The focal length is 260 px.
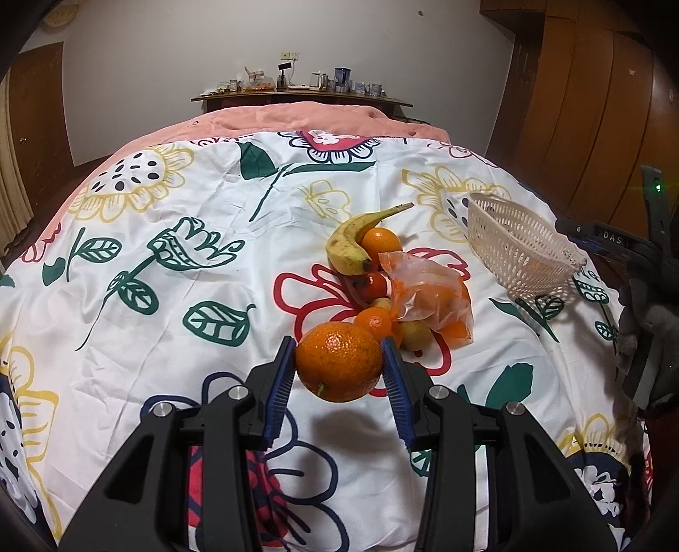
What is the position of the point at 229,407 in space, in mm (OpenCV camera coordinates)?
(-32, 38, 66)

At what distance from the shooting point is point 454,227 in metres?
0.309

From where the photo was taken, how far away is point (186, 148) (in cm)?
37.0

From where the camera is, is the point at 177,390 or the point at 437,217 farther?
the point at 437,217

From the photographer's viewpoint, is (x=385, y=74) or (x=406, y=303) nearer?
(x=406, y=303)

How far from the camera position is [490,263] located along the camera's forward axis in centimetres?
27.0

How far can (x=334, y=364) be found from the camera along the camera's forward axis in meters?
0.103

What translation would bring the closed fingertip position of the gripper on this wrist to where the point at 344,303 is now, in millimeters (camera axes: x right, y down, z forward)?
(7, -13, 94)

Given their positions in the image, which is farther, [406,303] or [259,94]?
[259,94]

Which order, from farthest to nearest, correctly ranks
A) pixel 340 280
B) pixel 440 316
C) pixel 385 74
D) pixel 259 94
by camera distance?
pixel 385 74 > pixel 259 94 > pixel 340 280 > pixel 440 316

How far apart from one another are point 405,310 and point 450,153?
0.446 metres

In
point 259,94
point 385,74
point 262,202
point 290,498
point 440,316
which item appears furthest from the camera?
point 385,74

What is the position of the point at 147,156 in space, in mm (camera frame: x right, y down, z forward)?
(-321, -206, 319)

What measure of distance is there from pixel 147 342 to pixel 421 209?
322 mm

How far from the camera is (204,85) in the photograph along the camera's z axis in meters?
1.856

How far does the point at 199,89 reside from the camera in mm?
1868

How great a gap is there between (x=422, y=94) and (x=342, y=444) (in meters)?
3.155

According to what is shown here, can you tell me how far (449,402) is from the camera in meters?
0.068

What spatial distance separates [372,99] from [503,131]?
1814 millimetres

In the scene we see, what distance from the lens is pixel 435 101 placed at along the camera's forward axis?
231.4 cm

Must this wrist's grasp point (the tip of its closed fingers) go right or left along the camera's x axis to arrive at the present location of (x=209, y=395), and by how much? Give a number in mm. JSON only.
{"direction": "left", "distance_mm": 78}

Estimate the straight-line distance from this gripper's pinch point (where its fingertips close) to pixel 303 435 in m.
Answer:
0.064

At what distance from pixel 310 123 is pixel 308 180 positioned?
0.515m

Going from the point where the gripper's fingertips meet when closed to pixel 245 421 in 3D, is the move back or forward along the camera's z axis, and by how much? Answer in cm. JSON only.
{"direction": "back", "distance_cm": 6.6}

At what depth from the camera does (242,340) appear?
18.2cm

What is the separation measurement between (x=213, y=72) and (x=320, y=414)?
2959 mm

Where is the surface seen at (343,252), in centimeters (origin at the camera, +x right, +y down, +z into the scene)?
(0.5, -2.2, 21.9)
